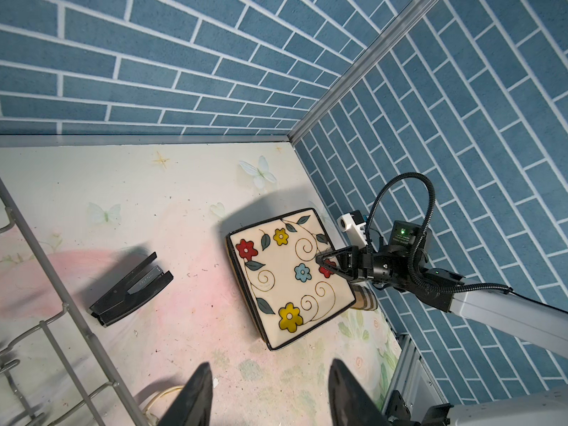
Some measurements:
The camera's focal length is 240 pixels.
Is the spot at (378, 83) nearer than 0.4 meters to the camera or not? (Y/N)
N

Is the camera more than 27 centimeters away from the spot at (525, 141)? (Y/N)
Y

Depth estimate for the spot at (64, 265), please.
28.1 centimeters

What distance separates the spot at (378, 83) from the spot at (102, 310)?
77.4 centimeters

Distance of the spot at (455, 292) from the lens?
42.1 centimeters

